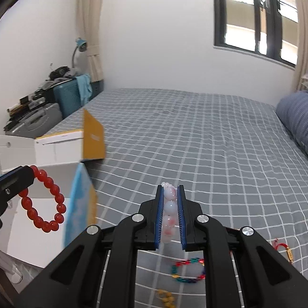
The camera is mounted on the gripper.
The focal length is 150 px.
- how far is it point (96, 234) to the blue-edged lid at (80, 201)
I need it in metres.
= 0.225
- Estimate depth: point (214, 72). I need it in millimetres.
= 904
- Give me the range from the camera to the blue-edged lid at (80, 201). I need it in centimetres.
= 25.2
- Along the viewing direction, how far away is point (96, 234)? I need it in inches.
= 2.6
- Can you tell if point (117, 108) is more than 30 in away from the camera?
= yes
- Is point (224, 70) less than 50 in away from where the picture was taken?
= yes
